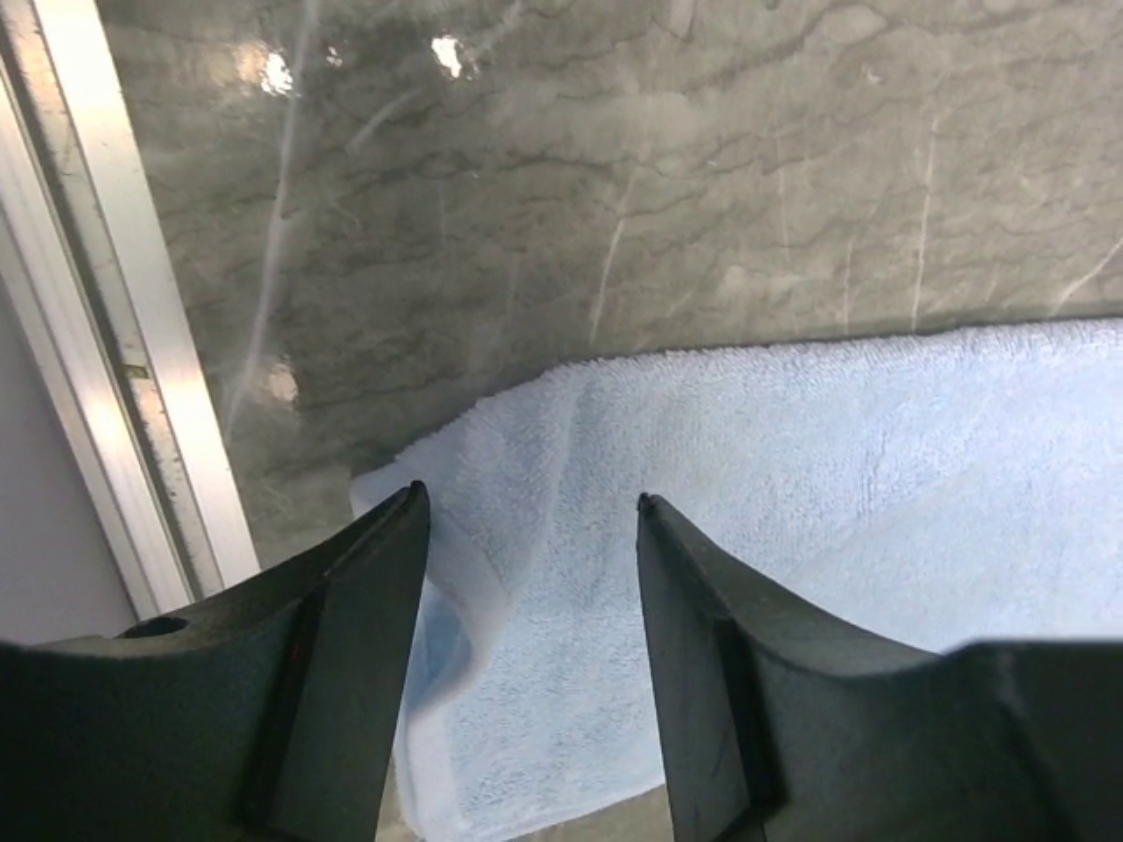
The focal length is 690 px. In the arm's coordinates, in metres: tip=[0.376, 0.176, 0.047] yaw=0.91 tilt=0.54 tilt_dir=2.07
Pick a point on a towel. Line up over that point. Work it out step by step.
Towel: pixel (925, 483)
Going straight down, the gripper lands at: (508, 446)
Error right in the picture ≈ 0.137 m
Error up in the picture ≈ -0.026 m
Picture right, in the arm's axes = (cos(yaw), sin(yaw)) = (cos(0.91), sin(0.91)) = (0.614, 0.790)
Picture up, in the arm's axes = (-sin(yaw), cos(yaw)) = (-0.790, 0.614)
Move = error right * picture right + error up * picture up = 0.137 * (0.614, 0.790) + (-0.026) * (-0.790, 0.614) = (0.105, 0.092) m
Target = tip + move = (0.376, 0.176) + (0.105, 0.092) = (0.481, 0.268) m
Length of the move = sqrt(0.105^2 + 0.092^2) = 0.140 m
Lined up to begin with (within 0.02 m)? 0.140 >= 0.02, so no
